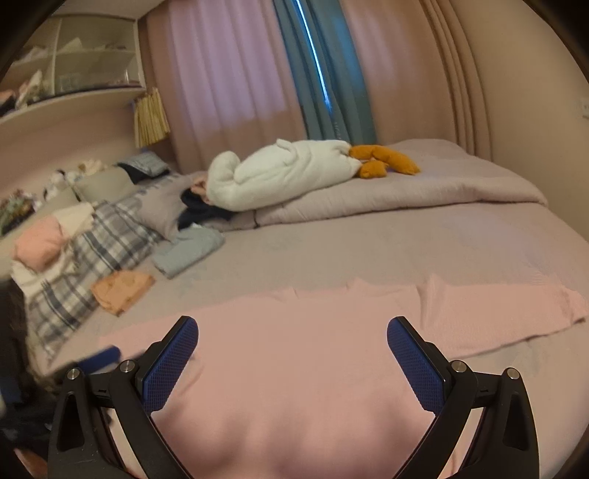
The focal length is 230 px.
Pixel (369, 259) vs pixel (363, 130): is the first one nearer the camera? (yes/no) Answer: Yes
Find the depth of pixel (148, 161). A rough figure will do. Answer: 1002 millimetres or so.
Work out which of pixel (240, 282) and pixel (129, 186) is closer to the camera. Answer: Pixel (240, 282) is nearer.
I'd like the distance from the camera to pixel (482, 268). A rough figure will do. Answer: Its depth is about 282 millimetres.
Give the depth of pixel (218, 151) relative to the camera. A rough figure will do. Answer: Estimated at 1223 millimetres.
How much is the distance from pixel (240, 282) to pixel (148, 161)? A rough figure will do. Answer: The distance is about 1075 millimetres.
